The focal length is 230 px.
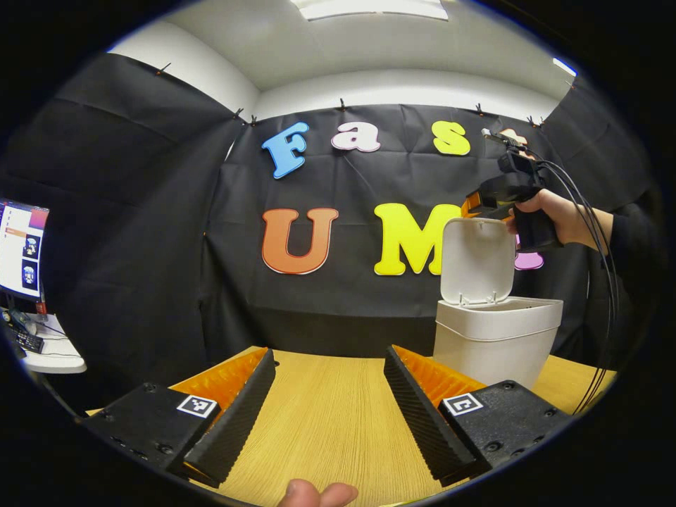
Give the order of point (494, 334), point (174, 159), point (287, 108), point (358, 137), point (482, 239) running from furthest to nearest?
1. point (287, 108)
2. point (358, 137)
3. point (174, 159)
4. point (482, 239)
5. point (494, 334)

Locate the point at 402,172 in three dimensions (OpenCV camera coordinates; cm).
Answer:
(26.8, -38.2, 85.1)

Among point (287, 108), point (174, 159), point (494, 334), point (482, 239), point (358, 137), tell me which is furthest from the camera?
point (287, 108)

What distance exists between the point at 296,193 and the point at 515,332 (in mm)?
889

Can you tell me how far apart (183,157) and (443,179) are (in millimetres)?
1100

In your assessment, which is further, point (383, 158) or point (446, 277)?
point (383, 158)

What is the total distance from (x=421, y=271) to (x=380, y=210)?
30.3 centimetres

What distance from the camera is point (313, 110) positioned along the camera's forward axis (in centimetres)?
99.4

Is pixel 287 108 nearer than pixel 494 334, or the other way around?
pixel 494 334

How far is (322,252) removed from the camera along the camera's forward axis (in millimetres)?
837

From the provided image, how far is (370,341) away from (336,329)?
0.14 m

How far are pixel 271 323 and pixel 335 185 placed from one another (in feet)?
2.20

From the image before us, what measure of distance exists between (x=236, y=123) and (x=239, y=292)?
3.362 feet

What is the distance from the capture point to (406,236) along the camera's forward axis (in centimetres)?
81.4

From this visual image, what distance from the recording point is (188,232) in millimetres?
749

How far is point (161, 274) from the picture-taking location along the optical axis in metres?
0.62

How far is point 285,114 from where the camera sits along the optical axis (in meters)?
1.04

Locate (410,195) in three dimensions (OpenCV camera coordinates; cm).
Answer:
(28.8, -26.0, 83.0)

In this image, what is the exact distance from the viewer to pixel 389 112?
0.90m

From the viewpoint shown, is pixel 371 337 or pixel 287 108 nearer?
pixel 371 337

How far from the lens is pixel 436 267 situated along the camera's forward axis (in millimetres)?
788

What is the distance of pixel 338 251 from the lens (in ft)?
2.72

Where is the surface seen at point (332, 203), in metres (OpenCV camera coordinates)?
(-0.020, -0.226, 0.868)
